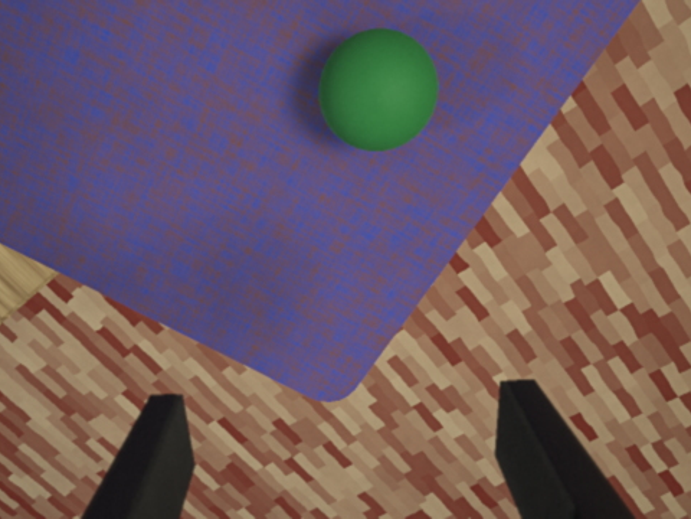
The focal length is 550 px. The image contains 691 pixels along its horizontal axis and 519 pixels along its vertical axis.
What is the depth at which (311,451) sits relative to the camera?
1071mm

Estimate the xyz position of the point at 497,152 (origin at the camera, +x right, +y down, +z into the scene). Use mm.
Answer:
(62, -44, 232)

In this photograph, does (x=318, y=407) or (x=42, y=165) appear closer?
(x=42, y=165)

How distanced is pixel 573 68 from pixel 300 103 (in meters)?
0.106

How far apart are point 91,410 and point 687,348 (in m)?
1.078

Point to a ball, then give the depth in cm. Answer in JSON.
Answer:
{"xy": [377, 90], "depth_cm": 18.1}

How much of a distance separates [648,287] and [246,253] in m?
0.857

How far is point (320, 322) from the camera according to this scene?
0.264 metres

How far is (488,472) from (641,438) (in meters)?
0.277

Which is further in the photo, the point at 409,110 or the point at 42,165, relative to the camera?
the point at 42,165

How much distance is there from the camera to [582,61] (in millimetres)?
218

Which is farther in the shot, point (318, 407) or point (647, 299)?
point (318, 407)

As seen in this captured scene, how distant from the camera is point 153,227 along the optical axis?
24.6 cm

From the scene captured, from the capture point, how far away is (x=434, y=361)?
0.984 meters

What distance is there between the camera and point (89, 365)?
3.280 ft

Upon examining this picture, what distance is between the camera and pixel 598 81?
2.619 feet

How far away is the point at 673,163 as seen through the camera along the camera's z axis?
0.844 m

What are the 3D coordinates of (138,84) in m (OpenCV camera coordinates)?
(-0.085, -0.072, 0.221)
